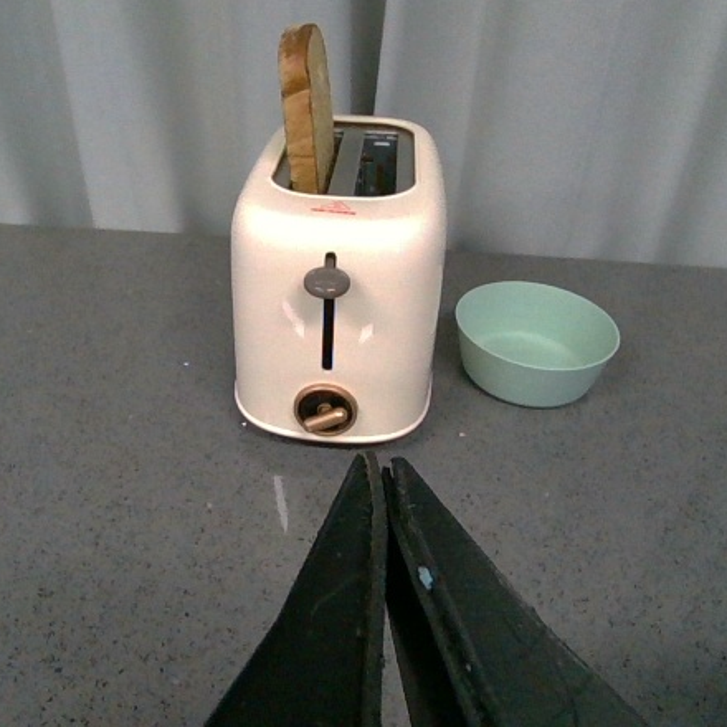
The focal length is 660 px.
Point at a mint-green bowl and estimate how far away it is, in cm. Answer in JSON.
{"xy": [536, 342], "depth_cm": 54.4}
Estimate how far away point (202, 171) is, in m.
0.695
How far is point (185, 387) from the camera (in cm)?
49.5
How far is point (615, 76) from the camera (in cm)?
58.5
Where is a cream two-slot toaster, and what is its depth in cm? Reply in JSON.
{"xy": [334, 281], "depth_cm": 33.7}
